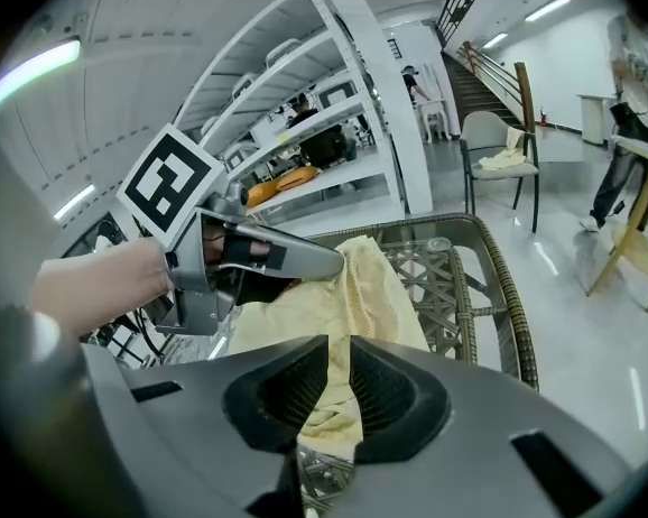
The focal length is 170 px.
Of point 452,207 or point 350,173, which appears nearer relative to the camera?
point 350,173

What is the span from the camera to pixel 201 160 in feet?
0.28

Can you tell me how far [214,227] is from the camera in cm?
11.0

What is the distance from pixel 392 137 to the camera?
1.08m

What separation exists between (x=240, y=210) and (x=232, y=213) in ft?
0.10

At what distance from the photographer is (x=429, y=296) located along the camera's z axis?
0.17 metres

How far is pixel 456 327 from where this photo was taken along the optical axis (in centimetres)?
12.9

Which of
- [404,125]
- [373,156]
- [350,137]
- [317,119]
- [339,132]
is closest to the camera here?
[317,119]

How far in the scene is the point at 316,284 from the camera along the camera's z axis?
0.17 metres

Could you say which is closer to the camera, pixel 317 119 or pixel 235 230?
pixel 235 230

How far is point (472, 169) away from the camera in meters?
0.75

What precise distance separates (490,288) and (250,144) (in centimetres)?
197.9

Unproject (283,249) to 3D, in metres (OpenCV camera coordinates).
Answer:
(-0.032, -0.007, 0.129)

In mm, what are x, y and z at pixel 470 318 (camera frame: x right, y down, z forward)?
(139, 59, 125)

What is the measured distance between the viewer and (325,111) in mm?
787

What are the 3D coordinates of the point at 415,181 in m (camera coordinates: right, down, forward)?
(0.774, -0.668, 1.246)

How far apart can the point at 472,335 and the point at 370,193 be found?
1.71 metres

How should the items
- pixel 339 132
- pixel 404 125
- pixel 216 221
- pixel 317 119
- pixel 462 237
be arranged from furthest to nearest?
pixel 339 132
pixel 404 125
pixel 317 119
pixel 462 237
pixel 216 221

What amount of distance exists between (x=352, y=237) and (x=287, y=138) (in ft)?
3.44

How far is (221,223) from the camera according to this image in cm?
11.1

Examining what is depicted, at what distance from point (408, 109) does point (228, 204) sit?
58.27 inches

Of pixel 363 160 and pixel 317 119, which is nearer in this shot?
pixel 317 119

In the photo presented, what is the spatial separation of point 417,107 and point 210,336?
155.74 inches
